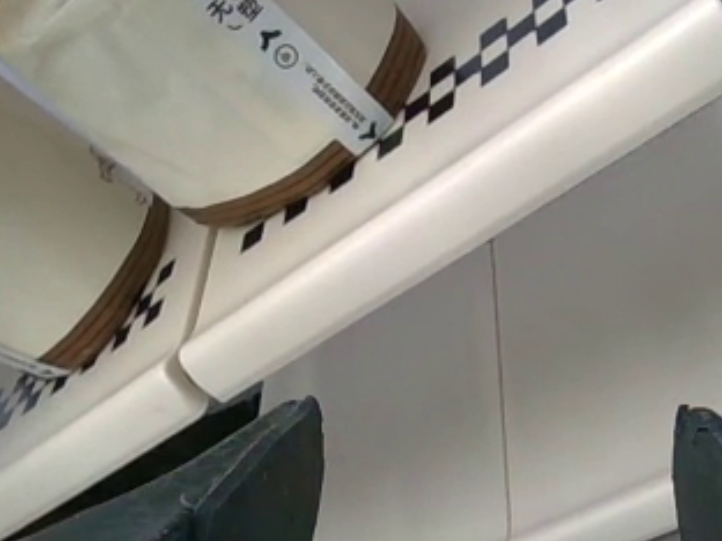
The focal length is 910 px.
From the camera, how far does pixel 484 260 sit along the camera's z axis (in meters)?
0.606

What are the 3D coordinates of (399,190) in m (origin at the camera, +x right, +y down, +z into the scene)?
(0.013, -0.026, 0.298)

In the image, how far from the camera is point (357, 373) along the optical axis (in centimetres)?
63.8

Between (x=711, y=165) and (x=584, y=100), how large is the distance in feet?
0.912

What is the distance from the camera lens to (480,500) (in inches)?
18.93

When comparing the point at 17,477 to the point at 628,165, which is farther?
the point at 628,165

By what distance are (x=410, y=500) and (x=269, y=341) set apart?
231 millimetres

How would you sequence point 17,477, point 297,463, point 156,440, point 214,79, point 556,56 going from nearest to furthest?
point 297,463
point 556,56
point 214,79
point 156,440
point 17,477

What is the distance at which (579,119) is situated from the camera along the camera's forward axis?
0.255m

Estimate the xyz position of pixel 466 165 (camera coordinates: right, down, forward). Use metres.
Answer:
(0.032, -0.032, 0.276)

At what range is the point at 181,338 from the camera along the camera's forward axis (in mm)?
358

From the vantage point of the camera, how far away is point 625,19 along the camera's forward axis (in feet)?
0.845

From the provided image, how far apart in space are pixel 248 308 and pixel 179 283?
76mm

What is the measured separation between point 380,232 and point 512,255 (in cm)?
30.7

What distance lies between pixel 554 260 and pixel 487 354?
2.84 inches

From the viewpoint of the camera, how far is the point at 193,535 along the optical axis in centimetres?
9.4

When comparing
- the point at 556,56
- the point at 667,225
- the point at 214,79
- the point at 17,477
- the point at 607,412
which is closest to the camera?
the point at 556,56

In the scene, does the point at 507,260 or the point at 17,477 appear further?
the point at 507,260

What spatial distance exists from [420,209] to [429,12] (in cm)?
12.4

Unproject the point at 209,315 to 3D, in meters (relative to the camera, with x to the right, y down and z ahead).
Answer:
(-0.055, 0.017, 0.349)

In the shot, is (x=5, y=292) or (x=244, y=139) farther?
(x=5, y=292)

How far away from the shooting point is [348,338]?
2.207 ft

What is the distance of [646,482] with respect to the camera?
407 mm
